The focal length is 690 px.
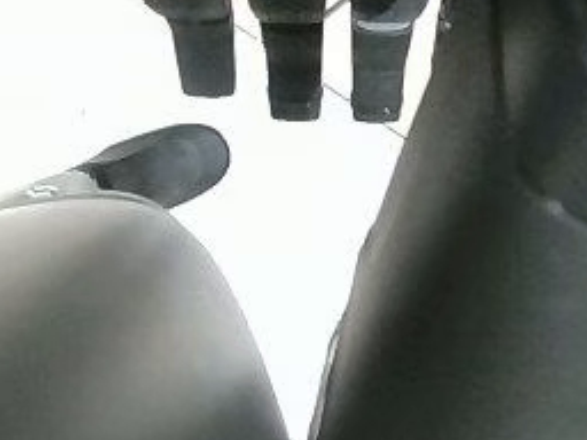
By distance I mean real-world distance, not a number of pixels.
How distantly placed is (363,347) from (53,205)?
58 millimetres

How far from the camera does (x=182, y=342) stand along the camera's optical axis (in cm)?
9.7

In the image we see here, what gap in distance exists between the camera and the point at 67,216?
10.5cm

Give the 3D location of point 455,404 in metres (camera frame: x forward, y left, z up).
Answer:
(0.064, -0.015, -0.017)

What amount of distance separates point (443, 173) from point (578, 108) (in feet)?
0.046

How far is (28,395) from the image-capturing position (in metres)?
0.081

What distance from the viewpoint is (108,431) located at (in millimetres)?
84

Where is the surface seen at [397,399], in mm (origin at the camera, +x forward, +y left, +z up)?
(69, -10, -17)

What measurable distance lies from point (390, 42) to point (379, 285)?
9.8 cm

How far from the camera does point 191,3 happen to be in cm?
12.3

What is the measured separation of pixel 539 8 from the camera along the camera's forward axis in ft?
0.143

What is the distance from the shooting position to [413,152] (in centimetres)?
5.9

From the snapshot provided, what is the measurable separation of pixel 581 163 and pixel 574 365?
0.019 meters

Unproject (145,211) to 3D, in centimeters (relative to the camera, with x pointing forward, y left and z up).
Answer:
(11.6, 2.3, 0.1)

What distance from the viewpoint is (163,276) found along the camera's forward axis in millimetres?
103

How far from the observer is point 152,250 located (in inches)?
4.13
